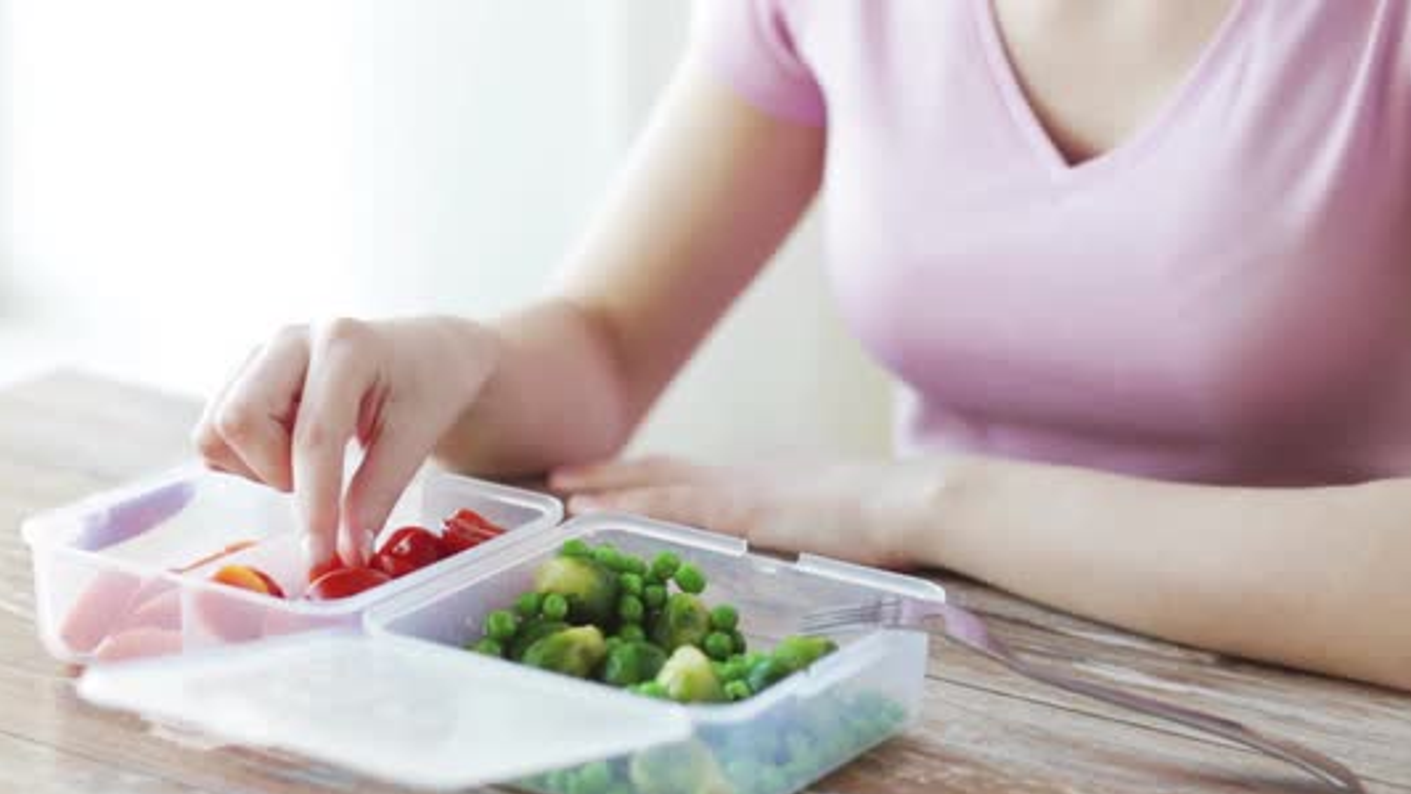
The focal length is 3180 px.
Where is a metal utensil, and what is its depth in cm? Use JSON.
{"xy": [1062, 681], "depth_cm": 91.8}
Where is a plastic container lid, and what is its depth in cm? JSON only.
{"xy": [390, 707], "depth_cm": 82.1}
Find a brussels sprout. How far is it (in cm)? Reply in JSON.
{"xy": [684, 779], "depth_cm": 83.6}
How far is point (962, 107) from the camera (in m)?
1.192
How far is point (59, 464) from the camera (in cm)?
117.3
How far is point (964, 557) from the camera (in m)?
1.054
